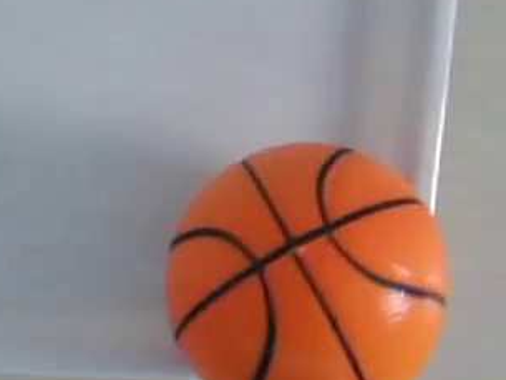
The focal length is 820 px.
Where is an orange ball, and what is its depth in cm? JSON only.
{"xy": [306, 281], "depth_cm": 14.9}
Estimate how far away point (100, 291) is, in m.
0.208
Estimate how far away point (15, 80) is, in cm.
20.1
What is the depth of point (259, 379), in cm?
15.8
